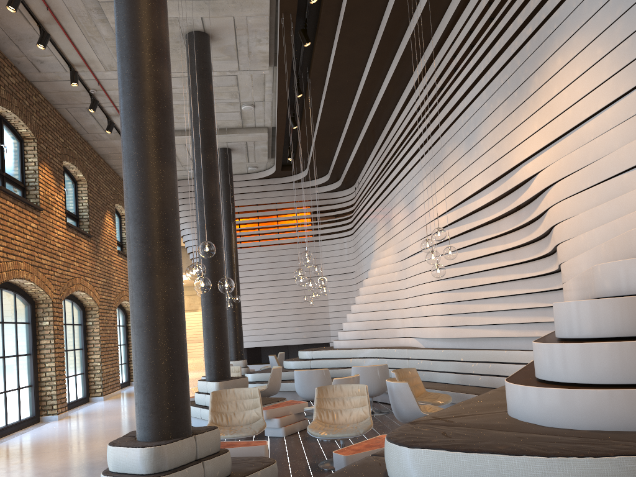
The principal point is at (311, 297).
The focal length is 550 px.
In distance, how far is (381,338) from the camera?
10673 millimetres

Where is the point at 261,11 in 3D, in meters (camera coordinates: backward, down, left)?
(-7.94, -4.15, 0.72)

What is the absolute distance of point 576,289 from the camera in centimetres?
372

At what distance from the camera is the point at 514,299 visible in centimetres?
692

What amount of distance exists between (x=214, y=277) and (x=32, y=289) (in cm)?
386

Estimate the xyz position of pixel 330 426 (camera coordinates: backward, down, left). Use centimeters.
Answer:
(-565, 133, -19)

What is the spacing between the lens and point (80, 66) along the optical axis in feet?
30.9

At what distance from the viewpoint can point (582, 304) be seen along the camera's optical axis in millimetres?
2439

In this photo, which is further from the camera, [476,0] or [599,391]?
[476,0]

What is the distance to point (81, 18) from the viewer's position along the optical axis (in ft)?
26.3

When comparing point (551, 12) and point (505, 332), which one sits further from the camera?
point (505, 332)

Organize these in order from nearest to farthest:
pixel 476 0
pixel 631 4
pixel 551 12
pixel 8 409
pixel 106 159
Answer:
pixel 631 4 → pixel 551 12 → pixel 476 0 → pixel 8 409 → pixel 106 159

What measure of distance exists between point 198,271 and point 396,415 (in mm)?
2610

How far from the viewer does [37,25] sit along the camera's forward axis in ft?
26.4

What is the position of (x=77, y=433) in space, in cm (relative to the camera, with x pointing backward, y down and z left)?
(-848, 211, 362)

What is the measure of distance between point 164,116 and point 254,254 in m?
12.8

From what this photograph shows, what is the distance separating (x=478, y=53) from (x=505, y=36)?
71cm

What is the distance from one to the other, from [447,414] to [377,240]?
9809mm

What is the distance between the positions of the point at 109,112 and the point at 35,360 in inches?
207

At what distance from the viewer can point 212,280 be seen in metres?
8.13

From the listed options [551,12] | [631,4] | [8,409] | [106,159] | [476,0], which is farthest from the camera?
[106,159]

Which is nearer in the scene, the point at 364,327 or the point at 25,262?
the point at 25,262

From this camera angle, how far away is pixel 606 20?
4.00 m
